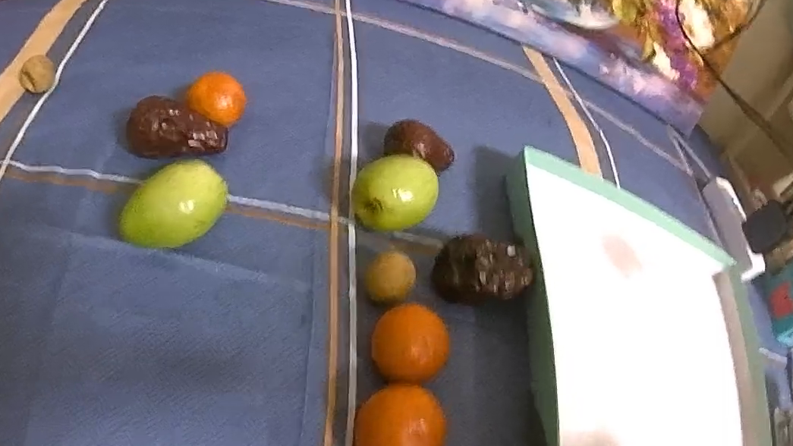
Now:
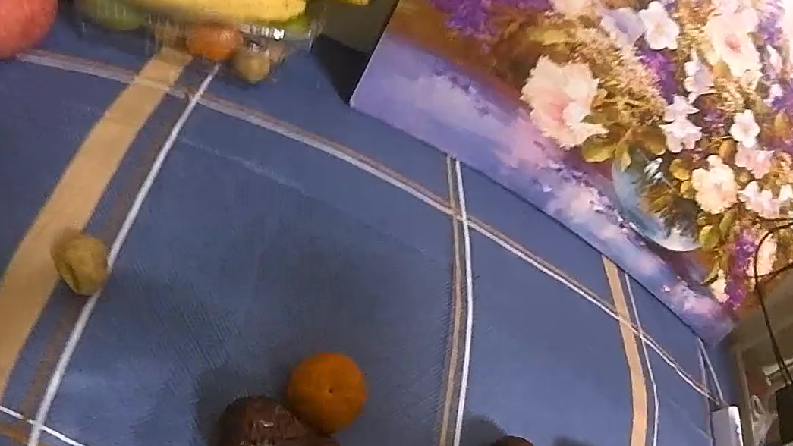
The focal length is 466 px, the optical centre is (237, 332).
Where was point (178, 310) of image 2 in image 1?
[105, 85]
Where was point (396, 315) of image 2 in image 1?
[282, 67]
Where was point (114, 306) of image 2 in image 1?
[61, 93]
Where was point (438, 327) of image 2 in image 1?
[324, 71]
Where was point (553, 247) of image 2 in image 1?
[454, 32]
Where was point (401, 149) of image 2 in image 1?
out of view
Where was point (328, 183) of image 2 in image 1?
[221, 9]
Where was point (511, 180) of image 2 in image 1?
out of view
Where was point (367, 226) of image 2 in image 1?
[255, 25]
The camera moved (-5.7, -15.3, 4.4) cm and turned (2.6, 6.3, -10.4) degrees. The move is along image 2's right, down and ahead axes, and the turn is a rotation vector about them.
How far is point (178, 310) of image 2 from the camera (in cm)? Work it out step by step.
Same point in image 1: (105, 85)
Lens distortion: too large to triangulate
Depth by eye ≈ 21.6 cm
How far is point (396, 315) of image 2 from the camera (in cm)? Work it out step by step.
Same point in image 1: (282, 67)
Lens distortion: too large to triangulate
Depth by eye ≈ 24.6 cm
